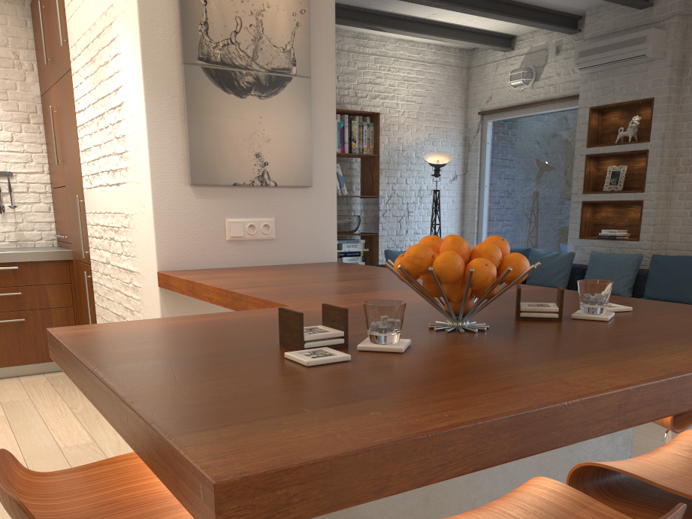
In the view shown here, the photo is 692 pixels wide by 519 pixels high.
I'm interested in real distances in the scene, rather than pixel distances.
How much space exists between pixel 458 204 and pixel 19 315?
5427 mm

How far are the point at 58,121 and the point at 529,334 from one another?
4265mm

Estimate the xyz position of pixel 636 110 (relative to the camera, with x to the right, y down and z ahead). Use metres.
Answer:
(2.72, -1.38, 6.50)

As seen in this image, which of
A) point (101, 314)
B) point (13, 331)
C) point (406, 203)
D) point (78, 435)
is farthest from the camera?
point (406, 203)

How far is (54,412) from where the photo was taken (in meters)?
3.90

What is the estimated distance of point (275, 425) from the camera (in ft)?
2.81

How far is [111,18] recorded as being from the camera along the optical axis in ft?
11.2

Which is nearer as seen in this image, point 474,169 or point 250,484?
point 250,484

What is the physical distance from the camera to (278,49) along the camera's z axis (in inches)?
133

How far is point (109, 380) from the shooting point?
110 centimetres

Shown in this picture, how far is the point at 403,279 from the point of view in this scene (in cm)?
156

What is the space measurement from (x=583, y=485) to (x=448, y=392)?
23.5 inches

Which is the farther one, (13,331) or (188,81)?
(13,331)

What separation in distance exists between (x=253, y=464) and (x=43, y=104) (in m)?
5.23

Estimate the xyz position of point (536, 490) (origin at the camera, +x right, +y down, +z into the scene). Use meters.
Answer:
(0.37, 0.44, 1.20)

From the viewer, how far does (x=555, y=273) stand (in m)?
6.54

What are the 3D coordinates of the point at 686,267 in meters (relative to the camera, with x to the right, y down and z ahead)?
(2.78, 0.07, 5.43)

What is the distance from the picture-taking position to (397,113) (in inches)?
311

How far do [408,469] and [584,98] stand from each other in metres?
6.64

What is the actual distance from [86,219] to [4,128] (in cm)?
144

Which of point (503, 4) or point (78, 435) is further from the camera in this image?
point (503, 4)

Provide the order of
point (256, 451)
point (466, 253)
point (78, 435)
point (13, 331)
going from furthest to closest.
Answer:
1. point (13, 331)
2. point (78, 435)
3. point (466, 253)
4. point (256, 451)

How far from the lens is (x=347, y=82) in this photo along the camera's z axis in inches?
296
